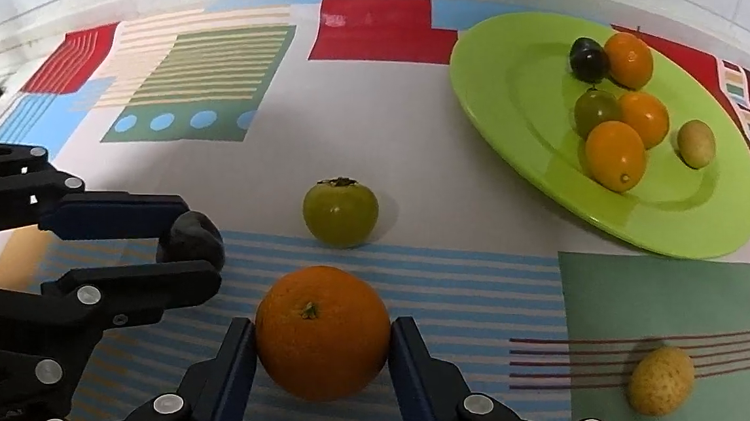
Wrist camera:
The width of the green fruit @ x=339, y=210 is 1.1 inches.
From the look of it, the big orange @ x=321, y=325 is 4.0 inches from the camera.
The estimated depth of the green plate from the camera is 8.3 inches.
The distance of the green fruit @ x=339, y=210 from the big orange @ x=321, y=325 is about 2.3 inches.
